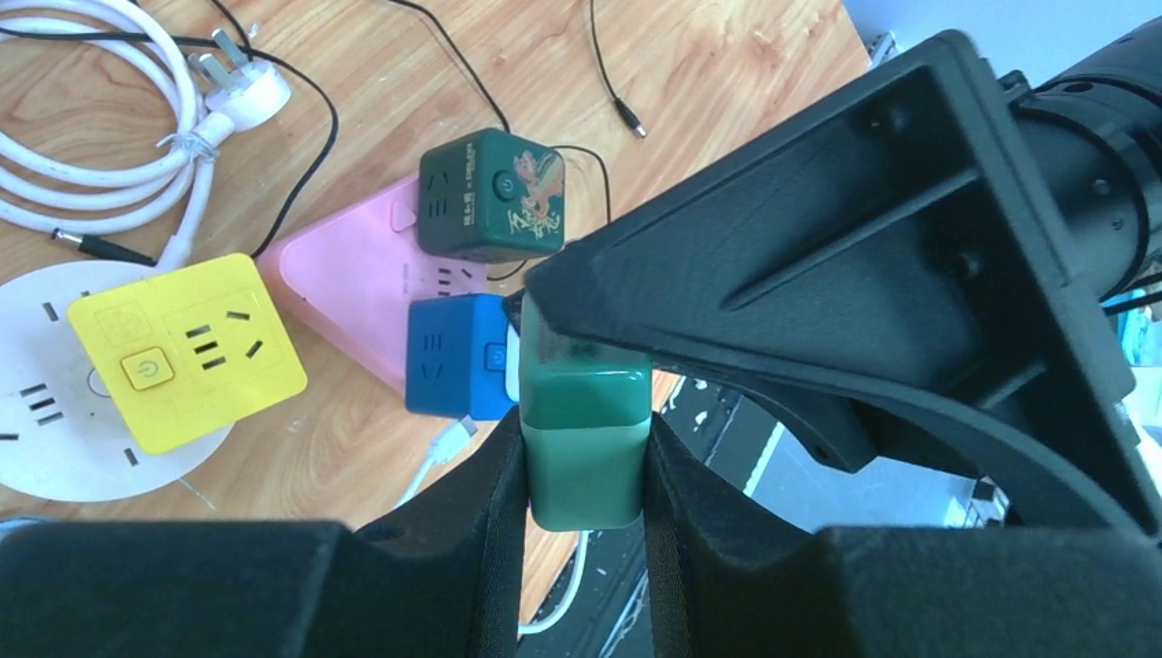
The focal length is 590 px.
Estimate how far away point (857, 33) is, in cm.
65.0
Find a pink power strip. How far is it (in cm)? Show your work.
Position in the image: (348, 270)
Endpoints: (324, 335), (415, 218)
Size in the image = √((415 − 324)² + (335 − 218)²) = 148 px
True size ≈ 7.6 cm
Distance from the camera = focal length × true size ÷ size in the image = 590 × 7.6 ÷ 148 = 30.3 cm
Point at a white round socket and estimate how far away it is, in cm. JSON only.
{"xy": [74, 459], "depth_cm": 23.7}
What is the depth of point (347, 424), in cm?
32.7
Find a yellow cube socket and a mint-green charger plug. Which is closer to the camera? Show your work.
Yellow cube socket: at (182, 336), depth ≈ 21.1 cm
Mint-green charger plug: at (587, 380), depth ≈ 11.1 cm
Depths: 11.1 < 21.1
Answer: mint-green charger plug
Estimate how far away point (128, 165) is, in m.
0.272
